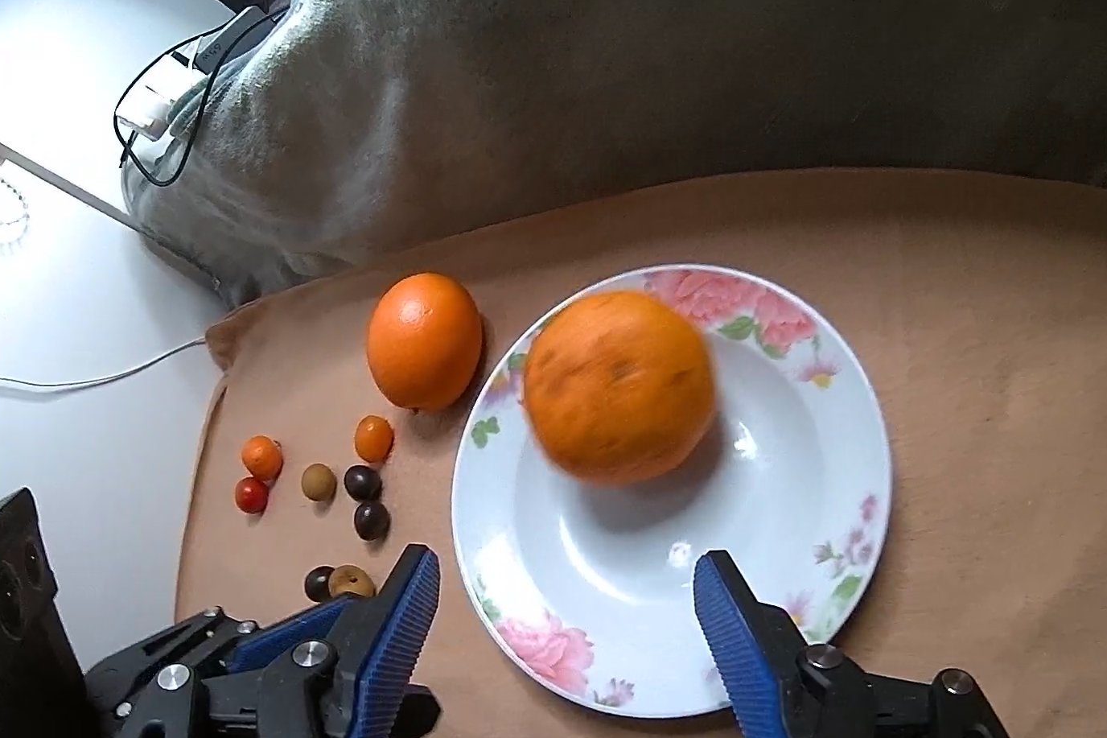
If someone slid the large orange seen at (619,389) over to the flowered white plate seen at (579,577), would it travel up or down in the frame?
Down.
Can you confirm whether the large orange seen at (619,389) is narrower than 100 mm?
Yep.
